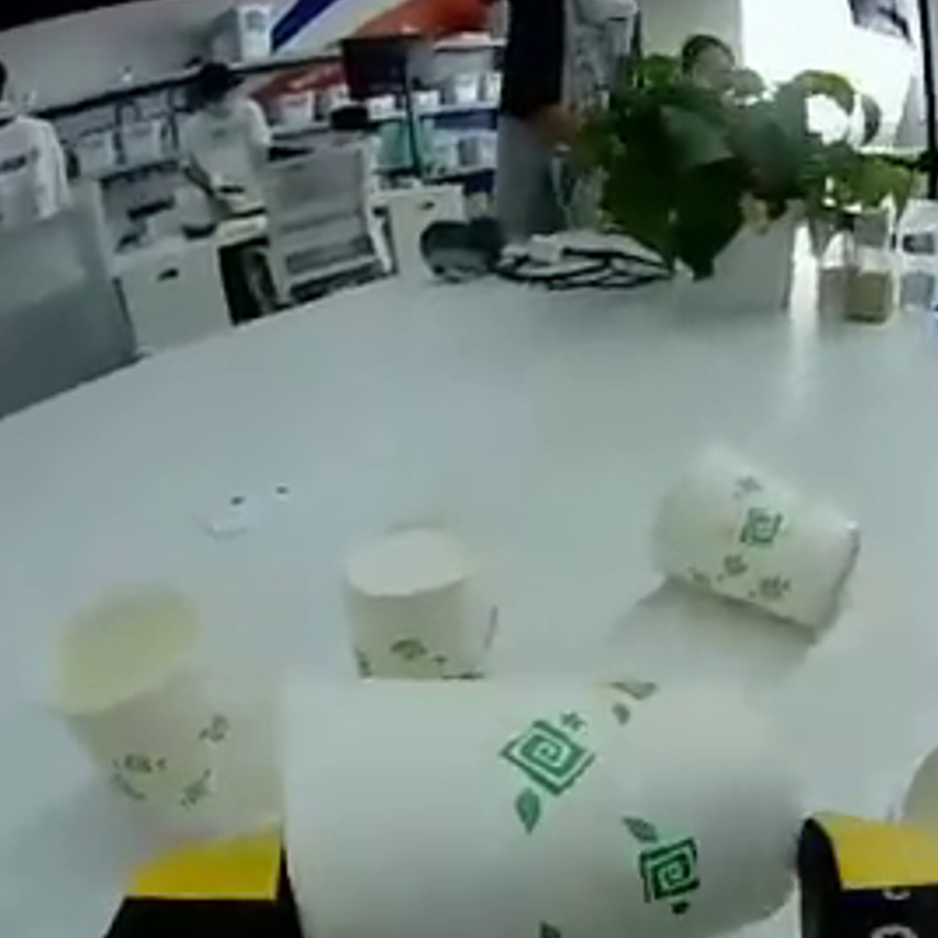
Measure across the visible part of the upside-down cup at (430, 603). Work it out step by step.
True span ≈ 5.0 cm
Edges: (348, 603), (488, 603)
Span in pixels = 488 - 348 = 140 px
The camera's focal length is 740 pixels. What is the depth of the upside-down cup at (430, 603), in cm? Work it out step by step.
Distance = focal length * true span / span in pixels = 740 * 5.0 / 140 = 26.4 cm
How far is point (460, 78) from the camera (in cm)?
525.9
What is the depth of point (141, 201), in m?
4.238
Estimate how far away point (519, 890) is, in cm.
9.1
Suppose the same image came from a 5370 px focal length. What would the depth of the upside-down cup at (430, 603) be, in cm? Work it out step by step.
Distance = focal length * true span / span in pixels = 5370 * 5.0 / 140 = 191.8 cm
